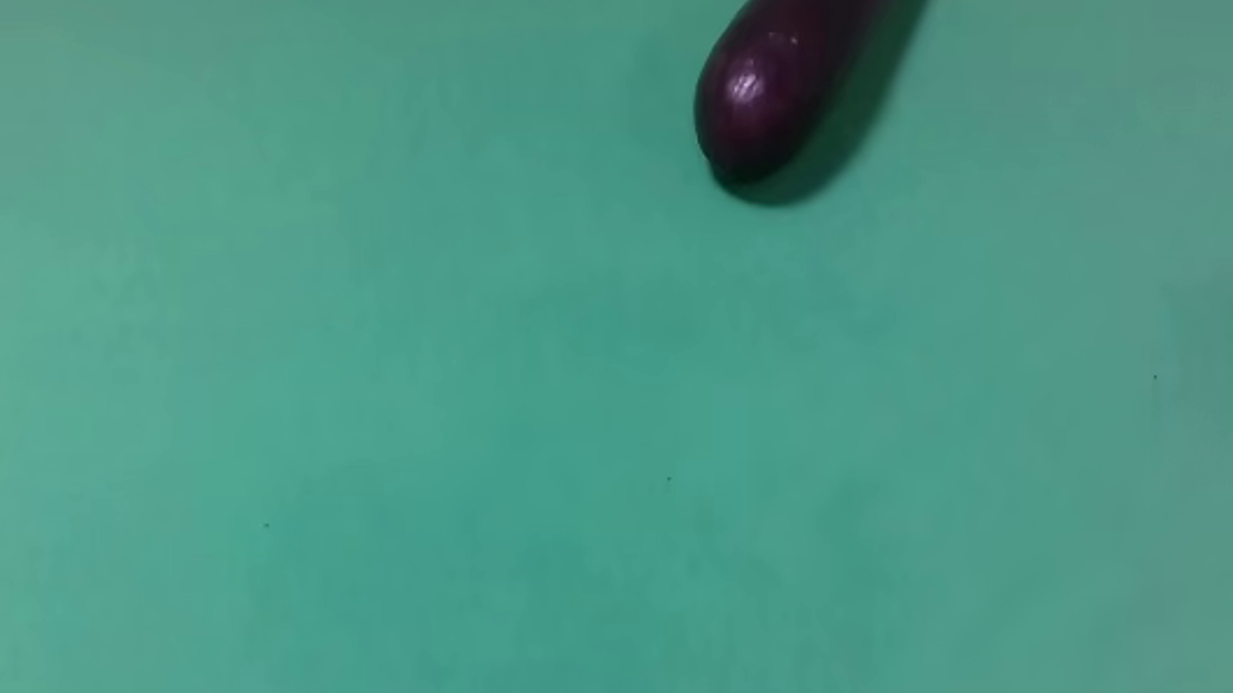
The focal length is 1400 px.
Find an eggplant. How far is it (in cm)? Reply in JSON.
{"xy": [772, 77], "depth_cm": 40.1}
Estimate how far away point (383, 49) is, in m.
0.450
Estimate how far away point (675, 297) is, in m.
0.410
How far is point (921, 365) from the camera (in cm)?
40.1
